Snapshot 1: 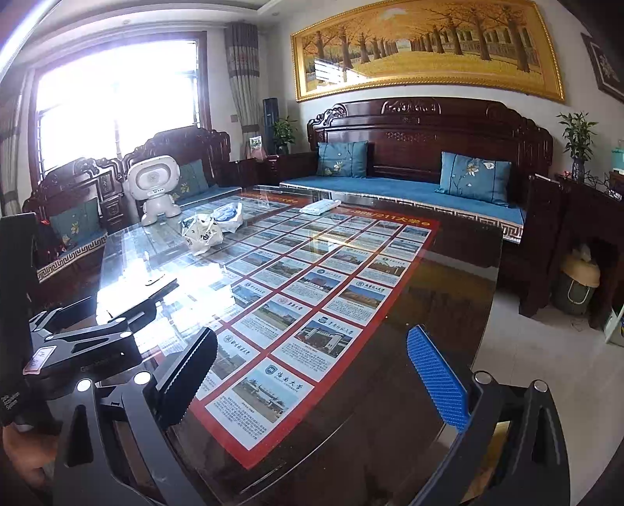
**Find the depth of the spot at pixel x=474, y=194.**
45.6 inches

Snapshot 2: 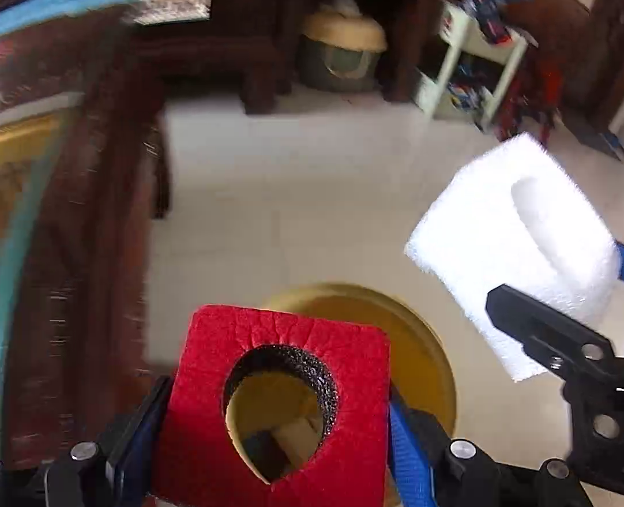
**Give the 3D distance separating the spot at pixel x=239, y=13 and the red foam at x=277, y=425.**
40.8 inches

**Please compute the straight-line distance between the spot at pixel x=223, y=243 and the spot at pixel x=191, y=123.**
19.7 inches

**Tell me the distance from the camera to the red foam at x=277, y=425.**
21.8 inches

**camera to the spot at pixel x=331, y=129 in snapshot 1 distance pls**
78.0 inches

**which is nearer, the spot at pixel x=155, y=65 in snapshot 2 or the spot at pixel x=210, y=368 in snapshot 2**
the spot at pixel x=210, y=368 in snapshot 2

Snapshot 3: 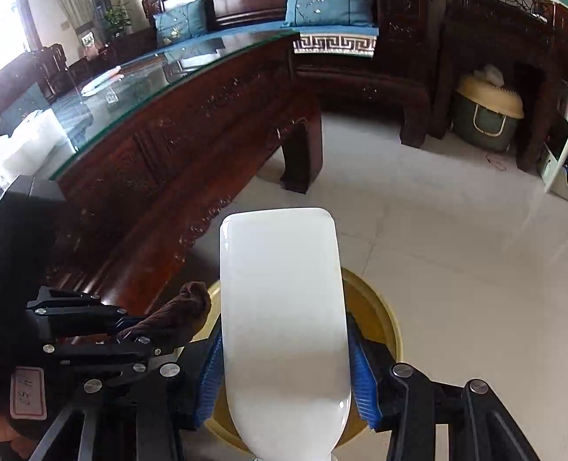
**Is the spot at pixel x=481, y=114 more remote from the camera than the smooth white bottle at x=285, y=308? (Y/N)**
Y

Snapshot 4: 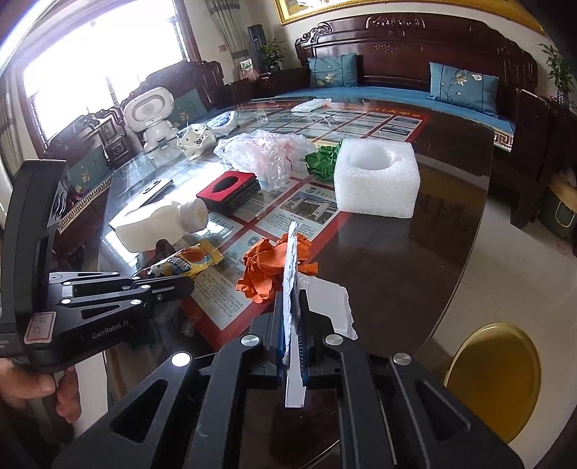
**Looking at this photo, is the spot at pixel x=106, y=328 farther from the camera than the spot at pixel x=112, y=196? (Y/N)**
N

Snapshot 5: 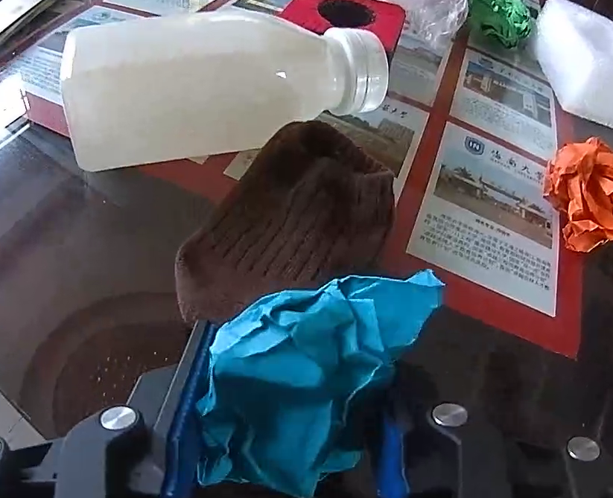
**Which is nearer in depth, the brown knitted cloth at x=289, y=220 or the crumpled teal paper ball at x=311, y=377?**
the crumpled teal paper ball

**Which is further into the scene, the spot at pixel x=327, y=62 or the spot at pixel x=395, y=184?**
the spot at pixel x=395, y=184

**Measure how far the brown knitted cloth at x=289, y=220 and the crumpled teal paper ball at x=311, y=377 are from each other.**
3.2 inches

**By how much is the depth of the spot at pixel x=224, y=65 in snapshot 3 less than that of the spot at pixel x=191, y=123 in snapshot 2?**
25.4 inches

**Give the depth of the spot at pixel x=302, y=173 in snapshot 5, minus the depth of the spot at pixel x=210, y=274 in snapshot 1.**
-11.4 inches

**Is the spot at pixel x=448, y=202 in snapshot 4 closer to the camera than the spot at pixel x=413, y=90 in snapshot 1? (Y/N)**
Y

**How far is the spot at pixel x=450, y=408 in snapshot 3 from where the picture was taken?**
2.2 inches

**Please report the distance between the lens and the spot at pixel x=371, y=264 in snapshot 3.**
26.4 inches

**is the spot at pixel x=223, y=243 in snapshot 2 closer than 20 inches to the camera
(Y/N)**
N

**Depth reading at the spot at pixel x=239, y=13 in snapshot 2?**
32.9 inches

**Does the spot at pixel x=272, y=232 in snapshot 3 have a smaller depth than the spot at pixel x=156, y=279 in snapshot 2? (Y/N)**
Y

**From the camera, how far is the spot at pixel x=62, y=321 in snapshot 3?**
4.5 inches

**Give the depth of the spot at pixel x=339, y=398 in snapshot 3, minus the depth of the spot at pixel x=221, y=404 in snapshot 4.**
1.3 inches

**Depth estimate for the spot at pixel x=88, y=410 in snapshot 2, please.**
8.2 inches

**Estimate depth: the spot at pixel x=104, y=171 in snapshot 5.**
7.1 inches

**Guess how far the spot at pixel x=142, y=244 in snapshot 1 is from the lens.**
26.9 inches

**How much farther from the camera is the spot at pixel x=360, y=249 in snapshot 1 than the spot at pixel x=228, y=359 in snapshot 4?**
17.3 inches

